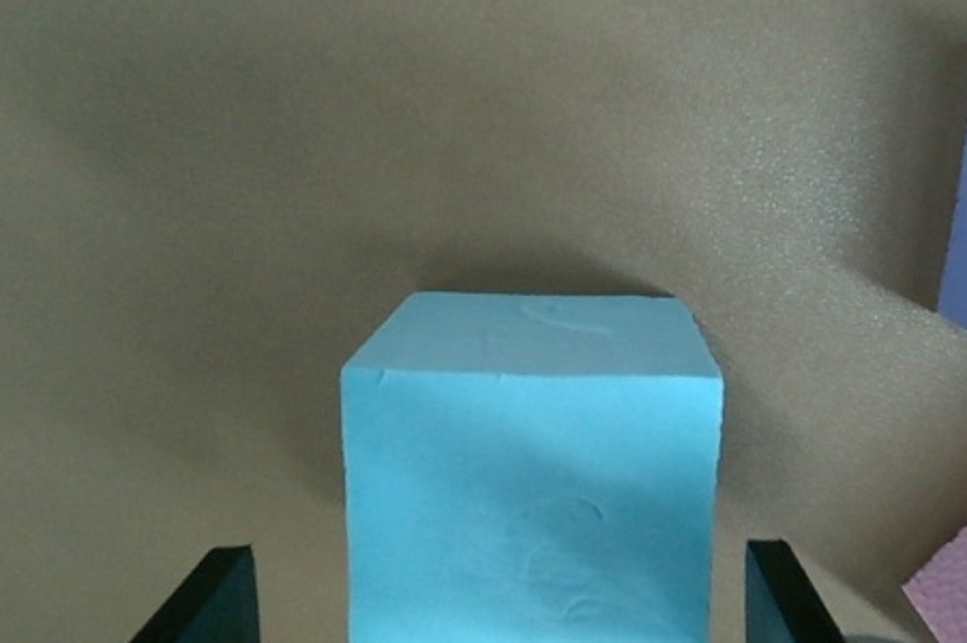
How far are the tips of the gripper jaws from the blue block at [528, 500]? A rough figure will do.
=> 4 centimetres
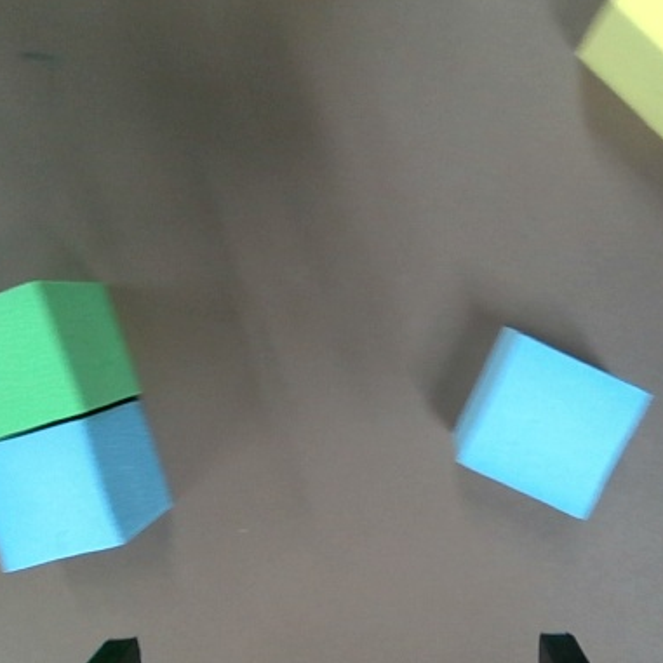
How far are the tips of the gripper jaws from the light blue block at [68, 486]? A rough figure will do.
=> 18 centimetres
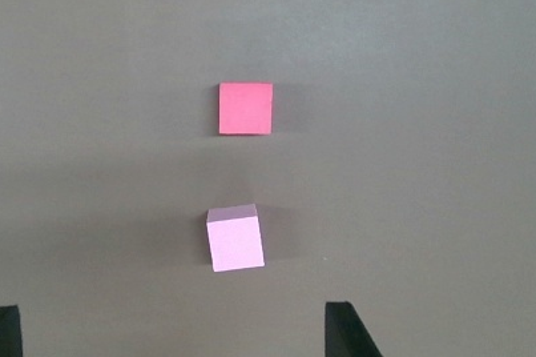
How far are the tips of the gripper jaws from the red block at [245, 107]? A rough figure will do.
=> 44 centimetres
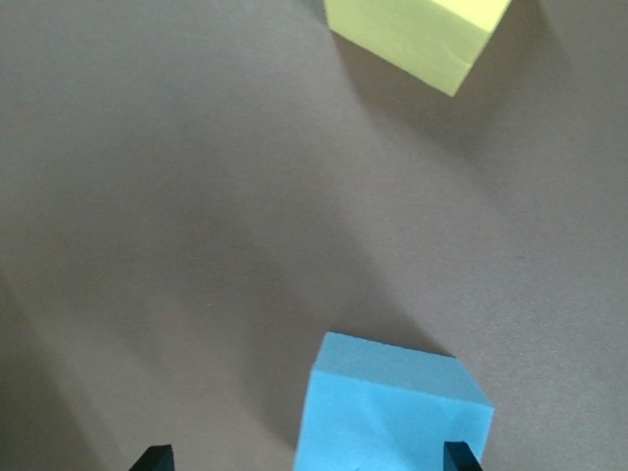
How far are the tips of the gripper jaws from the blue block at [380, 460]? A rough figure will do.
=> 3 centimetres
